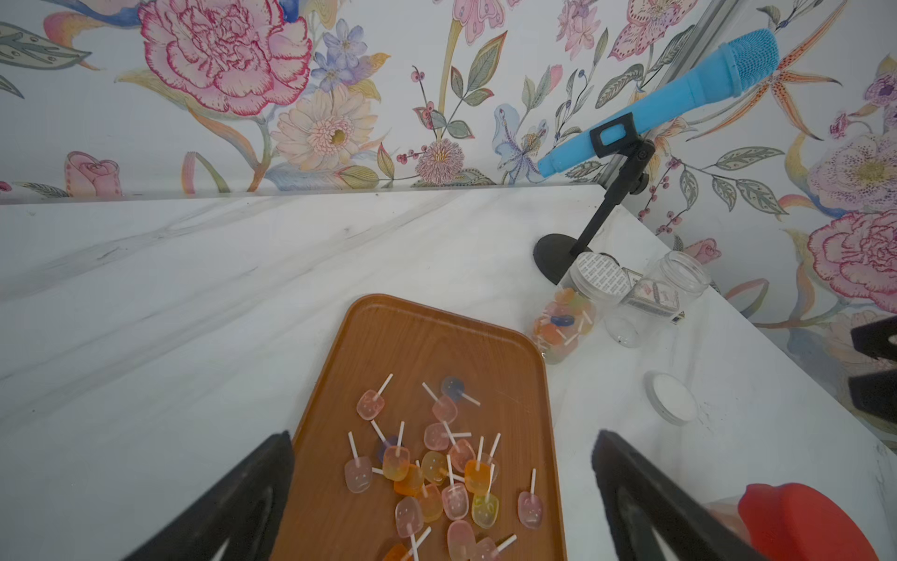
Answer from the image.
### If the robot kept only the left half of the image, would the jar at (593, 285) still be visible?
no

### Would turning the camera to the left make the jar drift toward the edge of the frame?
yes

